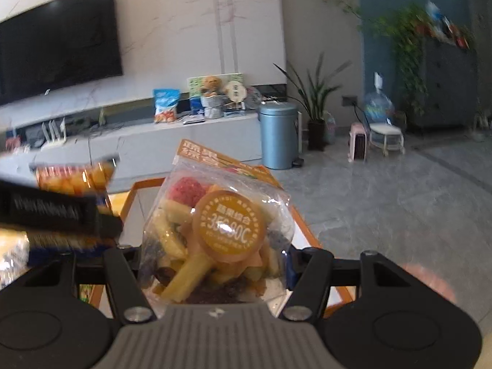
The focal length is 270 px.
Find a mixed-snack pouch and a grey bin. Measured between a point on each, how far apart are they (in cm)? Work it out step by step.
Mixed-snack pouch: pixel (219, 228), depth: about 9.7 cm
Grey bin: pixel (278, 117), depth: about 159.5 cm
Gap in the image plane: about 49.5 cm
Depth gap = 159.5 - 9.7 = 149.8 cm
Distance = sqrt(gap in the image plane^2 + depth gap^2) = sqrt(49.5^2 + 149.8^2) = 157.8 cm
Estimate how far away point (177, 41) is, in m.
1.761
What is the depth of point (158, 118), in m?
1.875
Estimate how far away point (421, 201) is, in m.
1.135
